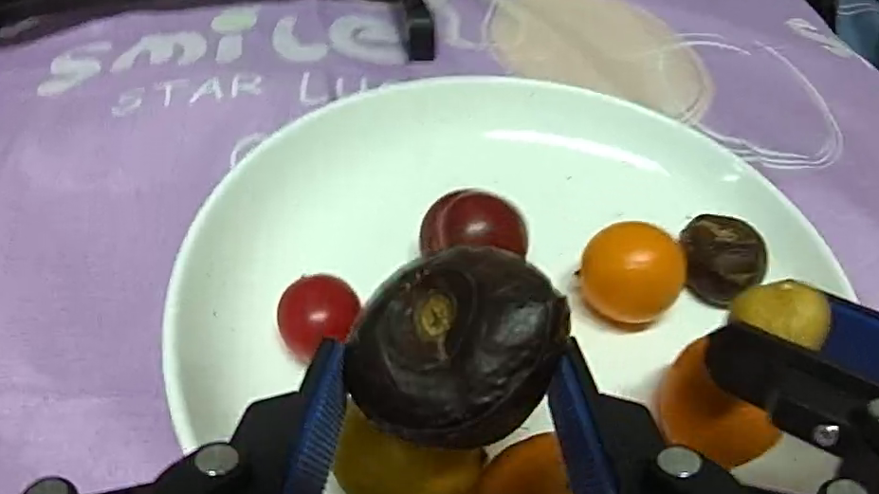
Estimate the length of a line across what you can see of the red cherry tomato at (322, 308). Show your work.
True size ≈ 2.7 cm
Endpoints: (280, 333), (353, 290)
Size in pixels = √((353 − 280)² + (333 − 290)²) = 85 px
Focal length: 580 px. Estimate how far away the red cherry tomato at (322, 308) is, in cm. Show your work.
Distance = focal length × true size ÷ size in pixels = 580 × 2.7 ÷ 85 = 18.4 cm
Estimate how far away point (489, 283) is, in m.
0.12
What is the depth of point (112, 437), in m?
0.16
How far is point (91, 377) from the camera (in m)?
0.17
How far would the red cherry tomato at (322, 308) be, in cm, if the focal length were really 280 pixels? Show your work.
Distance = focal length × true size ÷ size in pixels = 280 × 2.7 ÷ 85 = 8.9 cm
